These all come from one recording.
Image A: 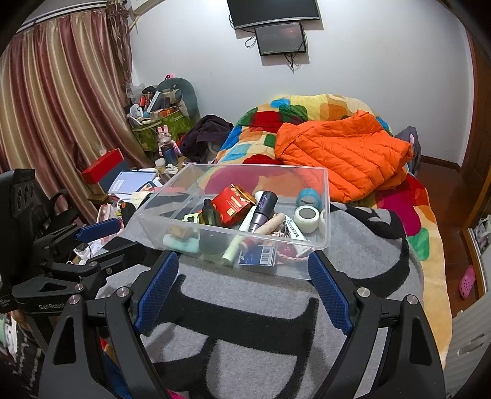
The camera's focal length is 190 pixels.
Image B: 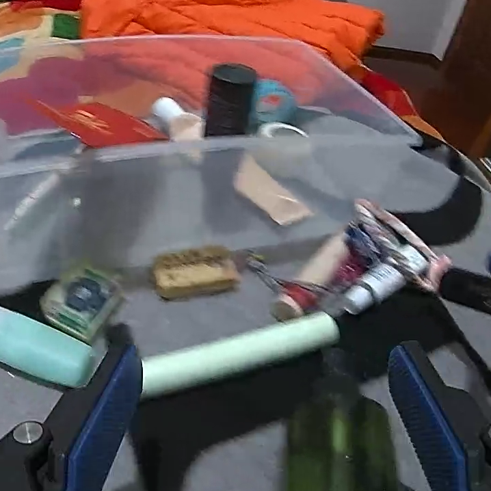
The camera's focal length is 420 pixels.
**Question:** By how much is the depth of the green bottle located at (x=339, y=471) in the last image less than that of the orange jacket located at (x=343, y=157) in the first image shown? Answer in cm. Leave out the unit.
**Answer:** 35.5

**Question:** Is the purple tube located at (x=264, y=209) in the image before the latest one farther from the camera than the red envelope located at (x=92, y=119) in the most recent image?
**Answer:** Yes

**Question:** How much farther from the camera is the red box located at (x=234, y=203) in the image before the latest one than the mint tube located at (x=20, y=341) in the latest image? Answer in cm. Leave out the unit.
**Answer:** 15.4

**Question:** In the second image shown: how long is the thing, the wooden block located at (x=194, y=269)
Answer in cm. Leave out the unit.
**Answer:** 4.3

